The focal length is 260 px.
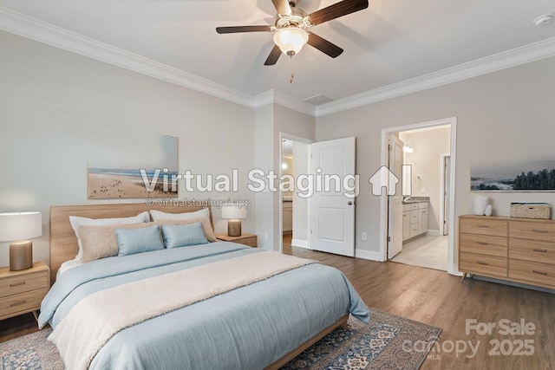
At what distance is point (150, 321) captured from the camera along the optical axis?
1.32 metres

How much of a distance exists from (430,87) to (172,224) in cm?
402

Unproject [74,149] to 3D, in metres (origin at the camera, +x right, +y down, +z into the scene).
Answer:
(-2.20, -0.38, 2.84)

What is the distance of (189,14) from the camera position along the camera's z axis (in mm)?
2461

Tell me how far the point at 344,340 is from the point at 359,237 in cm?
268

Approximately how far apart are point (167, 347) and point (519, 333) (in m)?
2.77

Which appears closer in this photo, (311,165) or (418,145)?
(311,165)

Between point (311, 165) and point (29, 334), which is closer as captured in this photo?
point (29, 334)

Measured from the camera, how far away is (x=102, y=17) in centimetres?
251

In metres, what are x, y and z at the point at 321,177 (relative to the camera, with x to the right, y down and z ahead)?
(0.84, -0.15, 5.04)

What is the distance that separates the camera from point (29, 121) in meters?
2.59

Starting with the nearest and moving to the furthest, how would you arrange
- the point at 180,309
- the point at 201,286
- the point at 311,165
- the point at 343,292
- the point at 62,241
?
the point at 180,309 → the point at 201,286 → the point at 343,292 → the point at 62,241 → the point at 311,165

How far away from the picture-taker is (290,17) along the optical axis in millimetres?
2057

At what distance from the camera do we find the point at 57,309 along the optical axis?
6.07 ft

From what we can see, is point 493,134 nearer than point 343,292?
No

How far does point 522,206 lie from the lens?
306 cm

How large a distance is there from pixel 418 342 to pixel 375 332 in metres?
0.32

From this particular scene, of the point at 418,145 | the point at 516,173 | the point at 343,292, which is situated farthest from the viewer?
the point at 418,145

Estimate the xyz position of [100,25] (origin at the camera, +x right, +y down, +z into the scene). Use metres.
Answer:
(-1.78, -1.60, 2.63)

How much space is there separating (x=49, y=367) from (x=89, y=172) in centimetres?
188

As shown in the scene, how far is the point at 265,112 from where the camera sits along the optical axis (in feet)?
14.8

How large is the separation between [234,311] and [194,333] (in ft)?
0.80

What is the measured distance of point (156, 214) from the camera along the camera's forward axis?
3256mm
